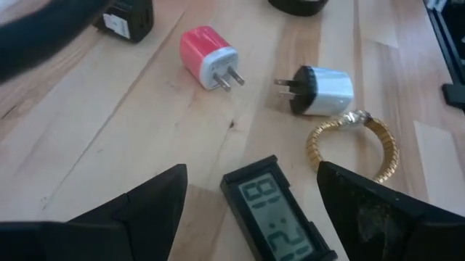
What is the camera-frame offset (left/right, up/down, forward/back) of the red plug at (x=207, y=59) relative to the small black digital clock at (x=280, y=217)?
left 4.1cm, then up 9.2cm, then forward 3.1cm
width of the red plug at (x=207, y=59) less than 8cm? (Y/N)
Y
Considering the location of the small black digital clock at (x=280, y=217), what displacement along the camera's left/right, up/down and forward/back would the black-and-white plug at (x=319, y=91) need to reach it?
left 3.3cm, then down 7.2cm, then back 3.4cm
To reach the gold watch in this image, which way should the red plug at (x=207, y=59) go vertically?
down
